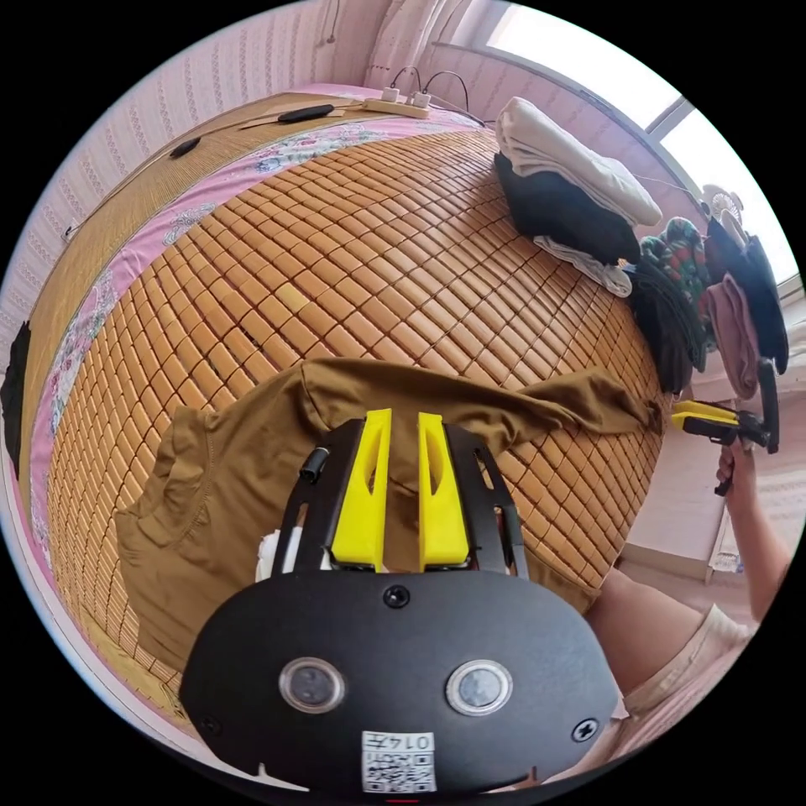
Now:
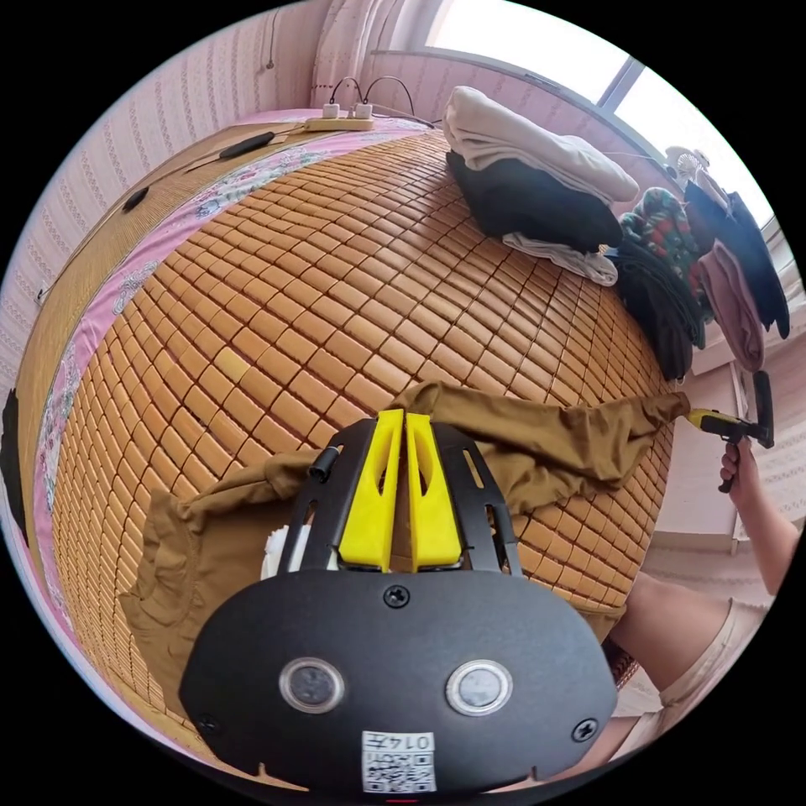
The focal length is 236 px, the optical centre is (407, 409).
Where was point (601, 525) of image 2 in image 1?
[587, 497]
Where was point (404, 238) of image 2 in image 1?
[450, 223]
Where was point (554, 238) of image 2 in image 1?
[579, 247]
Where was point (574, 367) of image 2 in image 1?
[579, 355]
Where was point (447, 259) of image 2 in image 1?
[484, 247]
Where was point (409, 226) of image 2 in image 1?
[455, 213]
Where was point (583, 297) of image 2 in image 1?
[596, 301]
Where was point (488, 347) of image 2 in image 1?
[509, 323]
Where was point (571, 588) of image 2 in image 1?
[554, 548]
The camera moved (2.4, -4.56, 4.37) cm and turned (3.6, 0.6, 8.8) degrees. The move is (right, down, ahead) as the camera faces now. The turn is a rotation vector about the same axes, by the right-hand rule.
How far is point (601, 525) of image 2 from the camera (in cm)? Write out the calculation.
Same point in image 1: (587, 497)
Lens distortion: too large to triangulate
Estimated depth: about 21.8 cm
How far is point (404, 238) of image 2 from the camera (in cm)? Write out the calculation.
Same point in image 1: (450, 223)
Lens distortion: too large to triangulate
Estimated depth: about 26.4 cm
